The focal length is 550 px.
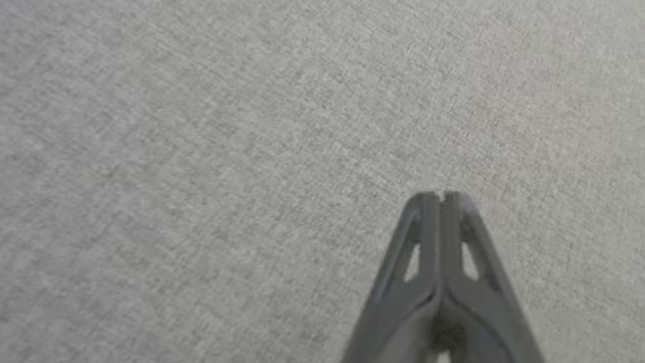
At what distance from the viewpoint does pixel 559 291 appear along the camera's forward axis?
0.156m

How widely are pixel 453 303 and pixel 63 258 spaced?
3.34 inches

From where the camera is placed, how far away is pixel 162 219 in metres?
0.133

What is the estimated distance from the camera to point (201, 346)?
0.125m

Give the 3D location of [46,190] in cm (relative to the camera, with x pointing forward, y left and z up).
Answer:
(12.9, 5.7, -0.2)

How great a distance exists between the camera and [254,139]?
0.483 ft

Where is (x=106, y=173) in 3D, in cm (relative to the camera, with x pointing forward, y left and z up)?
(13.4, 4.7, 0.2)

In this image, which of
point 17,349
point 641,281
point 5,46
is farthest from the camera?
point 641,281

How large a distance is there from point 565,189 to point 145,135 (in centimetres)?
12.6

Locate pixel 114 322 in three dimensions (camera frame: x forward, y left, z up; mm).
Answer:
(123, 41, -28)

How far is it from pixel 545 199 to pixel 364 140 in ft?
0.206

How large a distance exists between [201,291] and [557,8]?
0.184 m

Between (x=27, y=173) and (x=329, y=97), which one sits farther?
(x=329, y=97)

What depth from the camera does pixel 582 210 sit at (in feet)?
0.564

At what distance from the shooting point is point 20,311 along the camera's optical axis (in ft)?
0.390

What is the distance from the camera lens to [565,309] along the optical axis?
0.504ft

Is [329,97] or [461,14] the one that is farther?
[461,14]

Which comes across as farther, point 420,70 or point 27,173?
point 420,70

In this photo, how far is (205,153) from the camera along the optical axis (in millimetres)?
142

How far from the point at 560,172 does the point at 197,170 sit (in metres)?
0.114

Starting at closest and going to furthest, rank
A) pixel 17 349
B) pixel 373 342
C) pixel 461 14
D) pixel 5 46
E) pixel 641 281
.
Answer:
pixel 373 342 → pixel 17 349 → pixel 5 46 → pixel 641 281 → pixel 461 14

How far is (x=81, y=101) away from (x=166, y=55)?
0.077 feet

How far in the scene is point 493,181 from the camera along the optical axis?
165 millimetres
